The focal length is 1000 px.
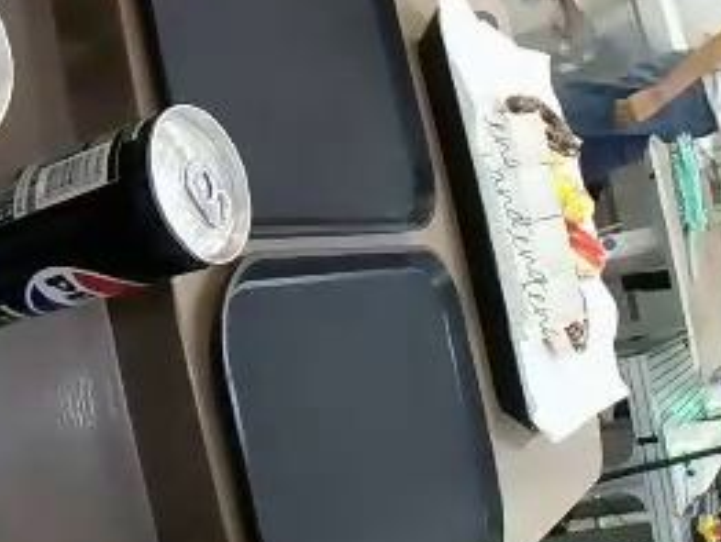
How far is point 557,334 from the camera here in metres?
0.923

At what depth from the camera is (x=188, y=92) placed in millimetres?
532

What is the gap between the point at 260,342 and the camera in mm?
541

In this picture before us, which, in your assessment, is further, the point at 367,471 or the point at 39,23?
the point at 367,471

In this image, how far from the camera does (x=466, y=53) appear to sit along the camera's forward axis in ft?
2.831

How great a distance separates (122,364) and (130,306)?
0.026 meters

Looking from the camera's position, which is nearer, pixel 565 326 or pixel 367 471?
pixel 367 471

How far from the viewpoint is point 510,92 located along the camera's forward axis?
3.150 feet

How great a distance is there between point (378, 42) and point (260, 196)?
0.842ft

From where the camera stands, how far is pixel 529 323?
84.6 cm

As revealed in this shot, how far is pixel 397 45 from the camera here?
0.794 metres

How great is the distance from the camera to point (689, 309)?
2607 mm

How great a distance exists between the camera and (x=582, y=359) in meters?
0.988

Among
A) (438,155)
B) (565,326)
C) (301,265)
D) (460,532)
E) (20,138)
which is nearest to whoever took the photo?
(20,138)

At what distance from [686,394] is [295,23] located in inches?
95.08

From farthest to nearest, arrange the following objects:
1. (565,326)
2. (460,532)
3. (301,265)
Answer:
(565,326)
(460,532)
(301,265)

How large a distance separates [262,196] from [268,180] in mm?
13

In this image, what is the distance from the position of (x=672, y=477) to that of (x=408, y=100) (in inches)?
86.51

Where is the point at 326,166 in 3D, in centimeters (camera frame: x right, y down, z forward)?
(-2.3, -6.9, 65.6)

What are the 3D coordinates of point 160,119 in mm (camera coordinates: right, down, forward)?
(-60, -46, 295)

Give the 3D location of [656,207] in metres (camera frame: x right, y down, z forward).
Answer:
(0.823, -0.186, 2.706)

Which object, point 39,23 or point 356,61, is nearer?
point 39,23

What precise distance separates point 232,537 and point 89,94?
0.225 metres
